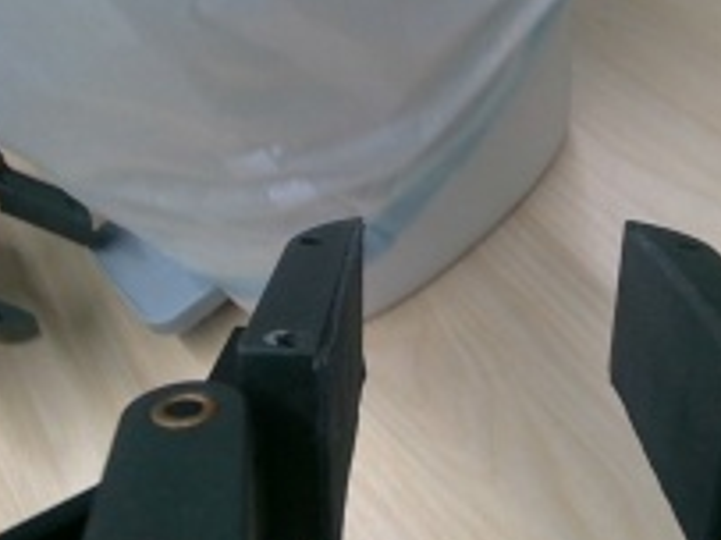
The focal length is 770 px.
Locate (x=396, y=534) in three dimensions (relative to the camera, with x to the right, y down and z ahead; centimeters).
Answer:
(1.3, 8.9, 26.7)

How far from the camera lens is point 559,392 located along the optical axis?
0.908 feet

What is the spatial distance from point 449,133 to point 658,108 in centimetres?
14.9

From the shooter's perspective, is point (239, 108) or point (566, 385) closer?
point (239, 108)

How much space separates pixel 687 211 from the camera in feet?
0.99

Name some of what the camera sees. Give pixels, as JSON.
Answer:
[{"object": "clear plastic bag", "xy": [197, 12]}]

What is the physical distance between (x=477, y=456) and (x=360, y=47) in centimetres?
15.4

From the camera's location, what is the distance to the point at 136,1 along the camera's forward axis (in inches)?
5.82

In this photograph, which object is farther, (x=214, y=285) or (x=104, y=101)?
(x=214, y=285)

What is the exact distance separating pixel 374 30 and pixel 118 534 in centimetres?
14.8

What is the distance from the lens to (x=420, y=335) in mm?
304

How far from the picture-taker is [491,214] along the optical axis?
0.31 m

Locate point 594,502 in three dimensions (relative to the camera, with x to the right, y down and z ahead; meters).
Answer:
(0.078, 0.077, 0.254)

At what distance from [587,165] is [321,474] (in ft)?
0.91

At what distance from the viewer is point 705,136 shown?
1.039ft

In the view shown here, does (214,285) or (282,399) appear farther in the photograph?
(214,285)

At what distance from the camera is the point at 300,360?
0.237ft

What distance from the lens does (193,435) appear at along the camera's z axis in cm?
6.7
